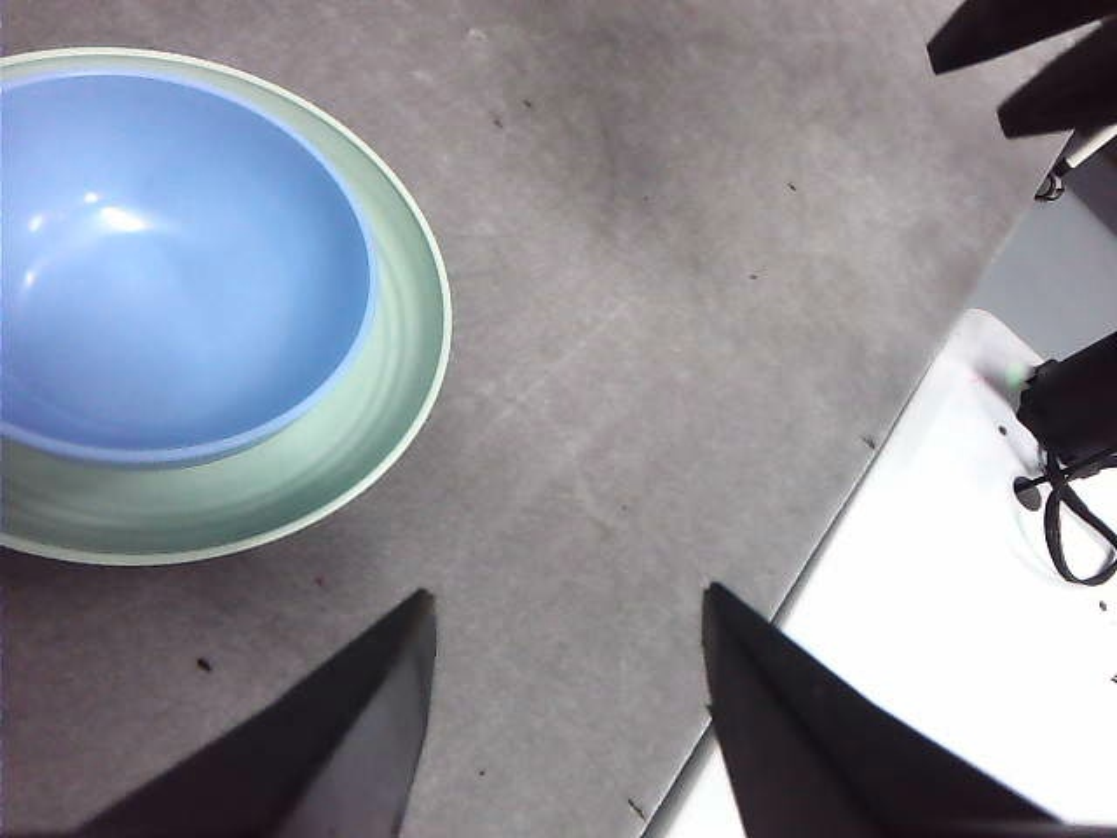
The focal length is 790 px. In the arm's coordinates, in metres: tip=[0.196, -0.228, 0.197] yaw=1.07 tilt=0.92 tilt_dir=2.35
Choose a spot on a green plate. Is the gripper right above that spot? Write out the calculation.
Green plate: at (72, 510)
Spot straight below the gripper: (399, 748)
Error right in the image ≈ -0.106 m
Error up in the image ≈ 0.056 m
Image right, in the arm's axes = (cos(yaw), sin(yaw)) = (cos(1.07), sin(1.07)) = (0.480, 0.877)
Image up, in the arm's axes = (-sin(yaw), cos(yaw)) = (-0.877, 0.480)
Move = error right * image right + error up * image up = -0.106 * (0.480, 0.877) + 0.056 * (-0.877, 0.480) = (-0.100, -0.066) m
Target = tip + move = (0.196, -0.228) + (-0.100, -0.066) = (0.096, -0.294) m
Distance to move = sqrt((-0.100)^2 + (-0.066)^2) = 0.120 m
Lined up (within 0.02 m)? 0.120 >= 0.02, so no
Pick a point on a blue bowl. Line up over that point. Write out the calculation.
Blue bowl: at (187, 261)
Spot straight below the gripper: (399, 748)
Error right in the image ≈ -0.096 m
Error up in the image ≈ 0.154 m
Image right, in the arm's axes = (cos(yaw), sin(yaw)) = (cos(1.07), sin(1.07)) = (0.480, 0.877)
Image up, in the arm's axes = (-sin(yaw), cos(yaw)) = (-0.877, 0.480)
Move = error right * image right + error up * image up = -0.096 * (0.480, 0.877) + 0.154 * (-0.877, 0.480) = (-0.181, -0.010) m
Target = tip + move = (0.196, -0.228) + (-0.181, -0.010) = (0.015, -0.238) m
Distance to move = sqrt((-0.181)^2 + (-0.010)^2) = 0.181 m
Already lined up (within 0.02 m)? 0.181 >= 0.02, so no
